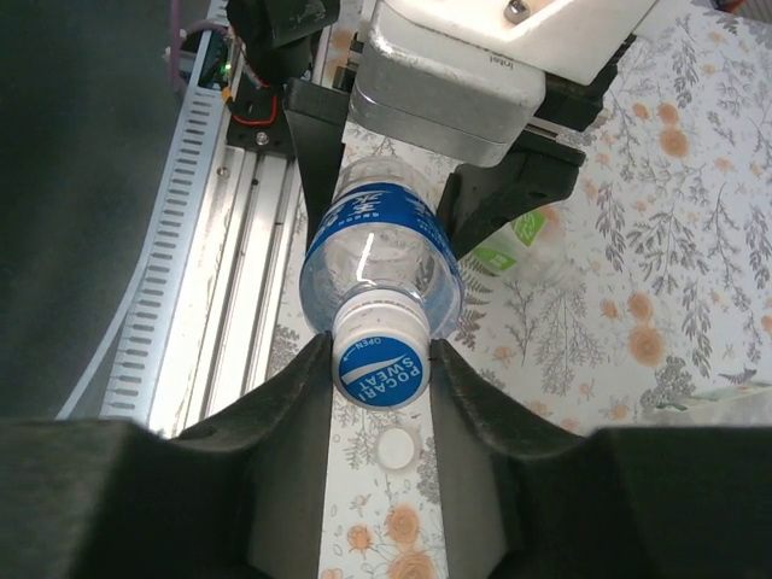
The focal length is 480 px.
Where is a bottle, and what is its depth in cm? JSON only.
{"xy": [381, 286], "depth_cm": 15.1}
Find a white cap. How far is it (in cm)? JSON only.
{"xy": [379, 326], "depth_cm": 13.4}
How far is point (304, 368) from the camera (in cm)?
11.3
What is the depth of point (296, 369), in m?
0.112
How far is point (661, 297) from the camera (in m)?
0.515
